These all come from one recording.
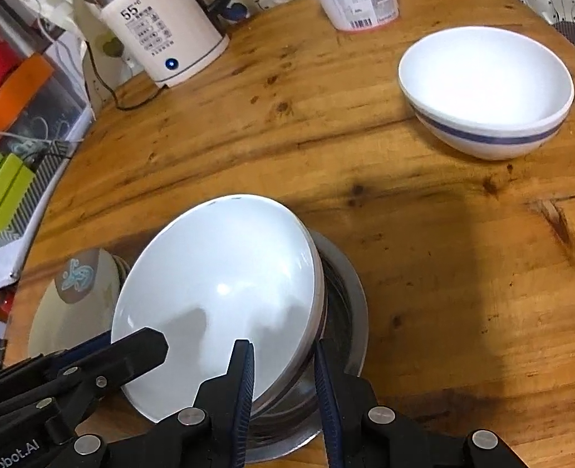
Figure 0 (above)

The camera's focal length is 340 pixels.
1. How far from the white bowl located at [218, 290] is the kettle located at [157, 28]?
roughly 428 millimetres
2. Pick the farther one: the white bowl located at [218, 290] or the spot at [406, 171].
the spot at [406, 171]
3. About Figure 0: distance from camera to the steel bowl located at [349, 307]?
roughly 150 millimetres
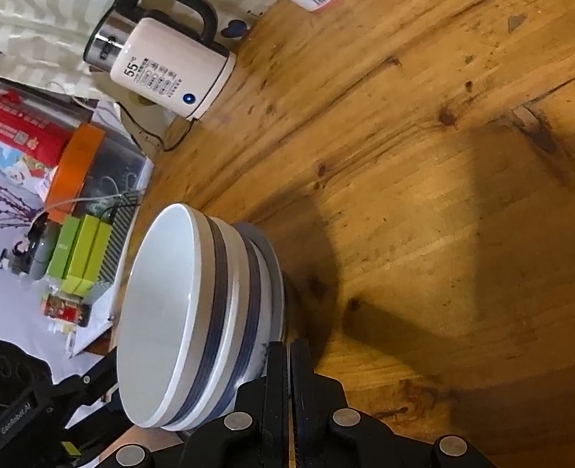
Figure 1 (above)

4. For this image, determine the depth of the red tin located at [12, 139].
roughly 637 millimetres
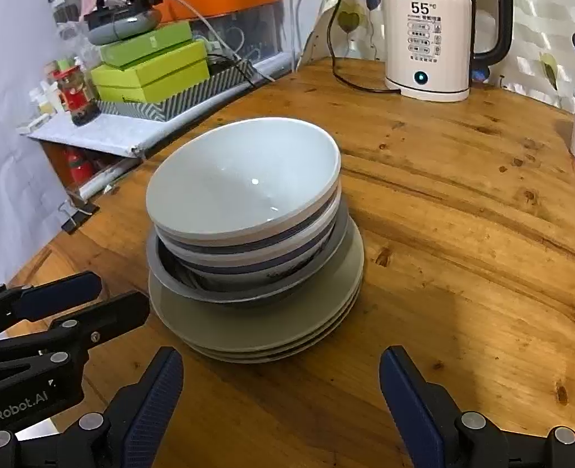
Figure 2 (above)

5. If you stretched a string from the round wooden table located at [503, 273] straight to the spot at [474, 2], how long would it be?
roughly 417 millimetres
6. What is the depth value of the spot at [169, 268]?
roughly 192 millimetres
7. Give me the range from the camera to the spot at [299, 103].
roughly 496 millimetres
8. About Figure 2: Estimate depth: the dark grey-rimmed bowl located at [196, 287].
roughly 180 millimetres
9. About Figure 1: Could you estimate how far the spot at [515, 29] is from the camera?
roughly 131 millimetres
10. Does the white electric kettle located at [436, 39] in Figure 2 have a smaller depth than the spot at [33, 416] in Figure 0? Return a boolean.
false
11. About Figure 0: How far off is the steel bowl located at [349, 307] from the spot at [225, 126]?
roughly 264 millimetres
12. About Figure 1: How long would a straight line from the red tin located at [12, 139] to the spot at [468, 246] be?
roughly 955 millimetres
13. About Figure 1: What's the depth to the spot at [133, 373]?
roughly 170 millimetres
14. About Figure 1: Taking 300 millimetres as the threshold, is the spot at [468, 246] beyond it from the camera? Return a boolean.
false
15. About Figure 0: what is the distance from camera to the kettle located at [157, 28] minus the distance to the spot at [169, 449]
roughly 345 millimetres
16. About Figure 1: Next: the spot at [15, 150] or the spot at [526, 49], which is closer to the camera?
the spot at [526, 49]
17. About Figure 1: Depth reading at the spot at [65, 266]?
roughly 665 millimetres
